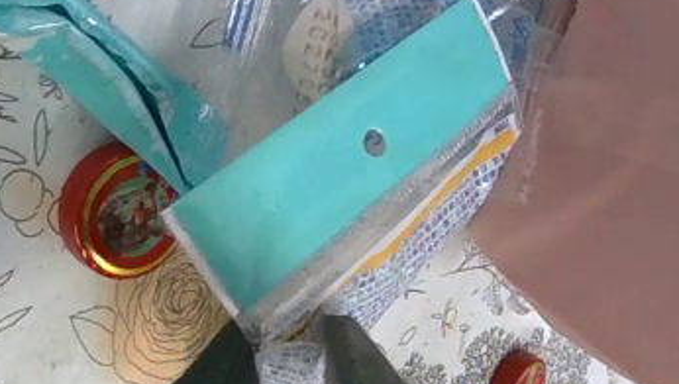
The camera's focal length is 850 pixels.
<question>What's the camera depth reading for the crumpled teal wrapper @ 46,16?
(A) 13.0 centimeters
(B) 5.0 centimeters
(C) 3.1 centimeters
(D) 8.1 centimeters</question>
<answer>A</answer>
<question>What's the range from the camera to the red round tin @ 120,212?
(A) 15.6 centimeters
(B) 7.3 centimeters
(C) 3.4 centimeters</question>
<answer>A</answer>
<question>The teal-carded packet @ 350,173 and the crumpled teal wrapper @ 46,16: distance?
(A) 2.5 centimeters
(B) 5.3 centimeters</question>
<answer>B</answer>
